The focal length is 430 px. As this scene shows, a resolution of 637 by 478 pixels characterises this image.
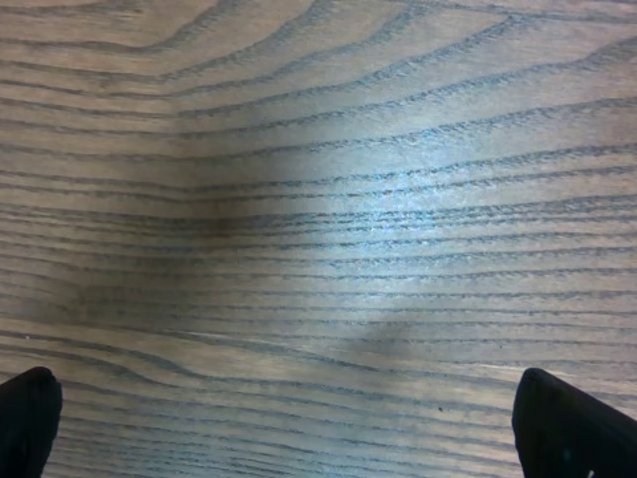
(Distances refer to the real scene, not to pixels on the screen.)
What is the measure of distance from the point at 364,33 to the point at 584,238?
104mm

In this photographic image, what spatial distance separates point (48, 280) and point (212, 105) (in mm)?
84

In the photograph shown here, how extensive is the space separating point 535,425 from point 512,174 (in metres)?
0.091

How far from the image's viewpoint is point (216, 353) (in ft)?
0.487

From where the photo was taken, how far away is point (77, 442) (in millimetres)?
146

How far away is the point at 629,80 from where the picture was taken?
156mm

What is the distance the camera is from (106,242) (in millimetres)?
144

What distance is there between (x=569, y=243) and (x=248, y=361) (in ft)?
0.390

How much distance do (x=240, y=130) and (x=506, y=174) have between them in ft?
0.304

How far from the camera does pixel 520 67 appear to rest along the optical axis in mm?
153

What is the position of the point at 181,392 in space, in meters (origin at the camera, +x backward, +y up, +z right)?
(-0.148, -0.054, -0.049)

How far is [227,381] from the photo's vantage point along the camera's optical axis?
5.87 inches

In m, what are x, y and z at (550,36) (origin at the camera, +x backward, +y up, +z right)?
(-0.153, 0.069, 0.079)

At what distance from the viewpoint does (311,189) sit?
149 millimetres

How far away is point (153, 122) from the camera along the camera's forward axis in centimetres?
14.4

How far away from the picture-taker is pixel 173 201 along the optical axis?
146 millimetres

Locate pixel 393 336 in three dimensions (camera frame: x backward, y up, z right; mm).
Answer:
(-153, -34, 26)

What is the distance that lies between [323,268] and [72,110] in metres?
0.103
